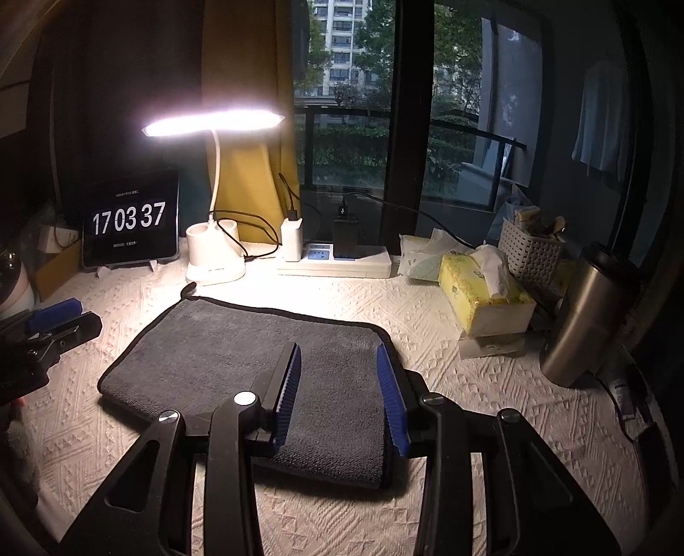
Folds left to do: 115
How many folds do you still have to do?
I still have 115 folds left to do.

What distance is the spot at 461,119 from the camera at? No need to be exact.
roughly 196 centimeters

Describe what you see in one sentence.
A grey cloth with dark edging lies on a pale, textured tablecloth in front of a gripper's open jaws, with a lit desk lamp, a digital clock display, a power strip, tissues and a metal flask around it near a window.

Which is closer: the white basket at 530,252, the yellow tissue box at 483,295?
the yellow tissue box

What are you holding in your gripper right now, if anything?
Nothing, the jaws are empty

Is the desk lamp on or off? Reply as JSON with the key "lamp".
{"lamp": "on"}

